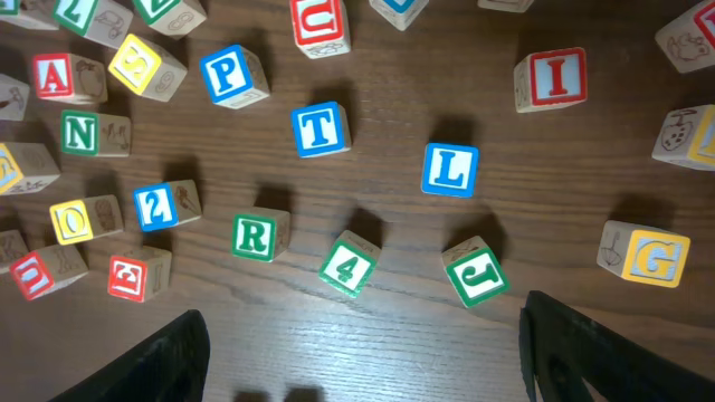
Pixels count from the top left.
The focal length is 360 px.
Suppose the picture is reflected across a vertical line. Would the green block at (80, 122) then sit to the right or left of the green-framed cube at (261, 223)?
Answer: Right
If the green-framed cube at (261, 223) were moved to the other side of the yellow block at (68, 212), which way would it travel in the picture, right or left?
Answer: Left
A hand sweeping in sideways from the right side of the frame would come level with which one first, the yellow block at (68, 212) or the green-edged cube at (351, 262)?
Answer: The green-edged cube
Looking at a see-through print of this image from behind, is the green block at (80, 122) to the left or right of the green-edged cube at (351, 262)?
Answer: Right
